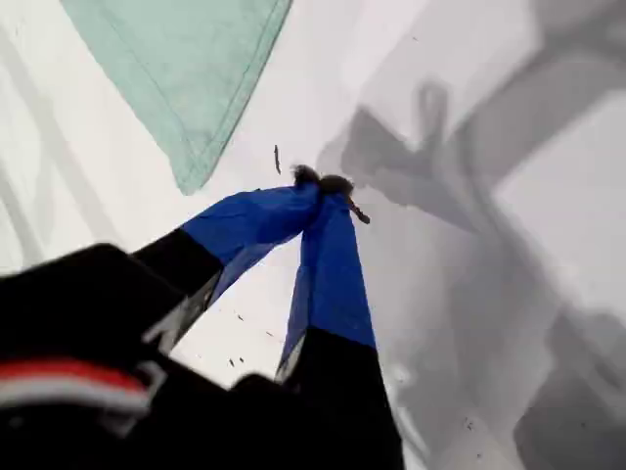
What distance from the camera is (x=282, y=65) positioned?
0.534 feet

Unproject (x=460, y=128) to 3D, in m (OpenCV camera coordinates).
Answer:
(0.038, -0.027, 0.123)

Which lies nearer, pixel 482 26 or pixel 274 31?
pixel 482 26

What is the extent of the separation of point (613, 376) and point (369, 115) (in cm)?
9.3

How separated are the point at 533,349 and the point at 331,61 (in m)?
0.100

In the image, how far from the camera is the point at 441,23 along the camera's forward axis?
119 mm

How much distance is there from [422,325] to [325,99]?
7.8 cm

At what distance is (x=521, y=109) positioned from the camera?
0.365 feet

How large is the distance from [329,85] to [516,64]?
58 millimetres

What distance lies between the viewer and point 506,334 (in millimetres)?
131

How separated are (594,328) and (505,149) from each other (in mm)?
48

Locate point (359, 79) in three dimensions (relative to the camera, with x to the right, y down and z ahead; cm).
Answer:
(1.4, -4.6, 14.1)

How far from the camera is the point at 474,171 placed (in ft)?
0.405

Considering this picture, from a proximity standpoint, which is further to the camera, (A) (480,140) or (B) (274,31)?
(B) (274,31)

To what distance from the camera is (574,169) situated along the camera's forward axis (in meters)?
0.108

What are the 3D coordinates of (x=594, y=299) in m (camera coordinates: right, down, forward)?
(0.067, 0.015, 0.115)

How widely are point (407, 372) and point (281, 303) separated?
2.49 inches

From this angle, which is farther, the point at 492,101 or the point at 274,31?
the point at 274,31

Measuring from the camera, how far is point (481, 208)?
0.410 ft

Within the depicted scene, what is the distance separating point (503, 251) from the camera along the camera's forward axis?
12.4cm

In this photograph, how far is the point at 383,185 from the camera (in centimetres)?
14.5
